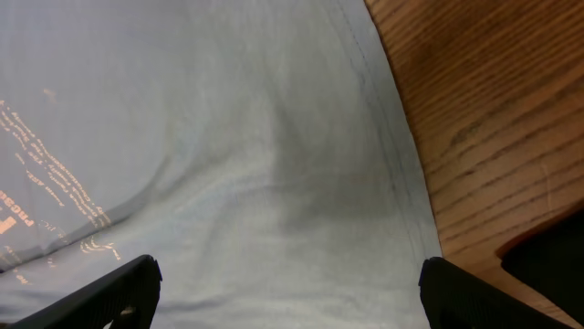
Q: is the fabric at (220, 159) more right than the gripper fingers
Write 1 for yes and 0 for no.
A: 0
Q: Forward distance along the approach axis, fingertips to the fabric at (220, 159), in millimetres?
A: 100
